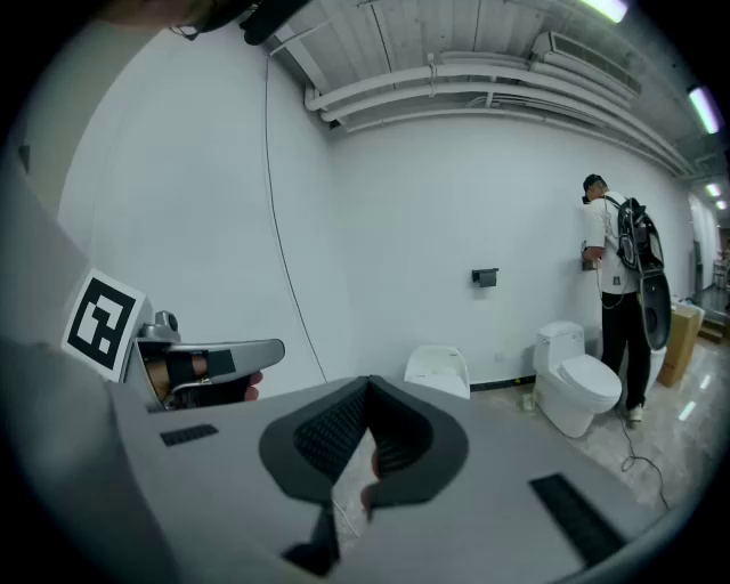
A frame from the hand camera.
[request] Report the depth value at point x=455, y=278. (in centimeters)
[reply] 127.2 cm or so.
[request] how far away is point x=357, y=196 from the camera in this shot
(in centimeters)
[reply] Close to 136.1 cm.
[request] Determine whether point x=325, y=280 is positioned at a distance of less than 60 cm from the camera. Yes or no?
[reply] No.
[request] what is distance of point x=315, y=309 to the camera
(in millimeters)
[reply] The camera is 1003 mm from point x=315, y=309.
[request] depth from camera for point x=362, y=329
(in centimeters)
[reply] Estimated at 155.5 cm.
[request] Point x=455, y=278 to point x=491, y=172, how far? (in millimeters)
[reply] It's about 925 mm.
